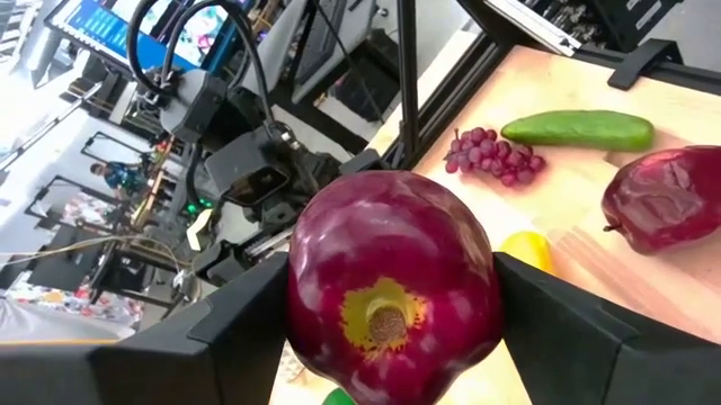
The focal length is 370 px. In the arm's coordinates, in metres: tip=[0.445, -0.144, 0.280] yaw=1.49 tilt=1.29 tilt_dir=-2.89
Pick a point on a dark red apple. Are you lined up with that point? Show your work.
Dark red apple: pixel (397, 320)
Where the gripper would land if it went straight down: (397, 269)
Gap right in the image: about 0.011 m
Gap up in the image: about -0.025 m
Image right, in the arm's axes = (cos(yaw), sin(yaw)) = (cos(1.49), sin(1.49)) = (0.081, 0.997)
Image up, in the arm's axes = (-sin(yaw), cos(yaw)) = (-0.997, 0.081)
Move = gap right * image right + gap up * image up = 0.011 * (0.081, 0.997) + (-0.025) * (-0.997, 0.081) = (0.026, 0.009) m
Goal = tip + move = (0.445, -0.144) + (0.026, 0.009) = (0.471, -0.135) m
Length of the move = sqrt(0.026^2 + 0.009^2) = 0.028 m
Lined up (within 0.02 m)? 0.028 >= 0.02, so no
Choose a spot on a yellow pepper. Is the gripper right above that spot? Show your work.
Yellow pepper: pixel (526, 243)
Where the gripper would land if it went straight down: (397, 269)
Gap right in the image: about -0.038 m (measured in the arm's xy plane; from this camera angle, the point appears right of the landing spot)
Gap up in the image: about 0.155 m
Image right, in the arm's axes = (cos(yaw), sin(yaw)) = (cos(1.49), sin(1.49)) = (0.081, 0.997)
Image up, in the arm's axes = (-sin(yaw), cos(yaw)) = (-0.997, 0.081)
Move = gap right * image right + gap up * image up = -0.038 * (0.081, 0.997) + 0.155 * (-0.997, 0.081) = (-0.158, -0.025) m
Goal = tip + move = (0.445, -0.144) + (-0.158, -0.025) = (0.287, -0.169) m
Length of the move = sqrt((-0.158)^2 + (-0.025)^2) = 0.160 m
Lined up (within 0.02 m)? 0.160 >= 0.02, so no
